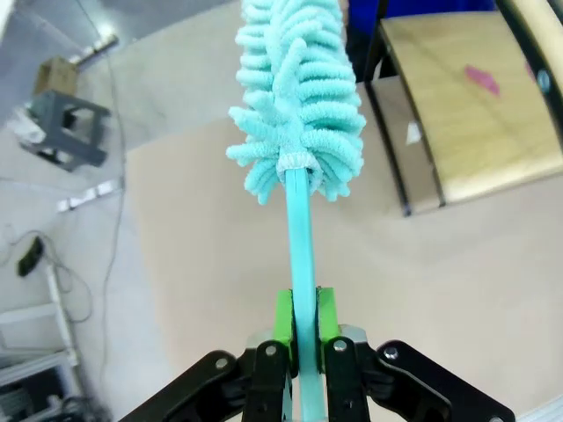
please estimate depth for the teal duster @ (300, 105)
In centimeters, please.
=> Around 13.5 centimeters.
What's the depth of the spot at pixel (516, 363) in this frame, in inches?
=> The spot at pixel (516, 363) sits about 14.7 inches away.
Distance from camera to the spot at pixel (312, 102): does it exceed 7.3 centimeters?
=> Yes.
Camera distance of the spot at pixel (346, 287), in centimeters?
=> 42.2 centimeters.
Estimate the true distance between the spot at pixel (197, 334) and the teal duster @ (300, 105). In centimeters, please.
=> Looks like 41.2 centimeters.
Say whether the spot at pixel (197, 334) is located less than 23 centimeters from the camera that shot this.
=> No.
